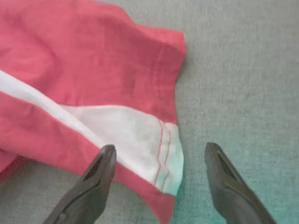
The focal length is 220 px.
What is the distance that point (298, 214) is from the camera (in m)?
0.106

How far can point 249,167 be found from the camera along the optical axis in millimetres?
122

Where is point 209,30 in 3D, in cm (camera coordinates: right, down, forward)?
(4.8, -6.5, 18.3)

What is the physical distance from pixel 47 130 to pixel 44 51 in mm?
61

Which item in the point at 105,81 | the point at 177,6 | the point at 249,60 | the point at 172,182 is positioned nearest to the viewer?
the point at 172,182

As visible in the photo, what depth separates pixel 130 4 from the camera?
0.229 meters

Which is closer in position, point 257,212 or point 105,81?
point 257,212

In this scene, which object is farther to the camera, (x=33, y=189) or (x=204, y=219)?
(x=33, y=189)

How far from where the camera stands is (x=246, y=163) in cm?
12.3

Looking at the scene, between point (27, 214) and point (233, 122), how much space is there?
0.480ft

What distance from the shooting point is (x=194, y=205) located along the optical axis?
11.9 centimetres

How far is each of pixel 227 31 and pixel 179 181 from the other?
0.127 meters

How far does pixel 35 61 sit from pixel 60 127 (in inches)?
2.26

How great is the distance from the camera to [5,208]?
147 millimetres

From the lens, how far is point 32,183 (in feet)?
0.493

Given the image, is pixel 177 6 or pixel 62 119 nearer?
pixel 62 119

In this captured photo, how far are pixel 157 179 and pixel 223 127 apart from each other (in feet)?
0.187

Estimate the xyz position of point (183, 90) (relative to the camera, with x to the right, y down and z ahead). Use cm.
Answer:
(2.4, -1.5, 15.7)

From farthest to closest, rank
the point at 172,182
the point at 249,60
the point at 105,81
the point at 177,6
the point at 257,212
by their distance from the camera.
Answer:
the point at 177,6, the point at 249,60, the point at 105,81, the point at 172,182, the point at 257,212

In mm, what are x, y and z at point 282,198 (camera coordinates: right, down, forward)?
(71, 46, 111)

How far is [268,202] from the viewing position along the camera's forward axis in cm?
11.1

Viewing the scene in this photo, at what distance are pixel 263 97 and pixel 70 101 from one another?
121 millimetres

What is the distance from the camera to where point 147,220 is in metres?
0.121
